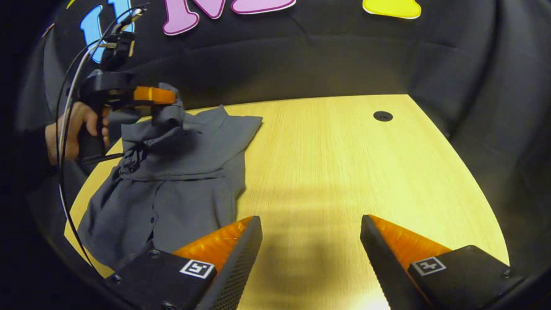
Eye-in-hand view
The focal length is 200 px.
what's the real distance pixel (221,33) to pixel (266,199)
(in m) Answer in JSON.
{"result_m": 0.468}
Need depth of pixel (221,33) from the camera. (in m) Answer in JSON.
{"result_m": 0.414}
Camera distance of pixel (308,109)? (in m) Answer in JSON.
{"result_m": 0.568}
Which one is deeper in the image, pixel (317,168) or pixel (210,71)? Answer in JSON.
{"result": "pixel (210,71)"}
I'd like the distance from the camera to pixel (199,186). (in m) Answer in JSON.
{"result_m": 0.394}
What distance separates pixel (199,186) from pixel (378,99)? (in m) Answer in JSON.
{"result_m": 0.577}
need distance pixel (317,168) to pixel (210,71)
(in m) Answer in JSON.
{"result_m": 0.452}
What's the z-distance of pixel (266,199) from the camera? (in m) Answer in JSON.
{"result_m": 0.349}
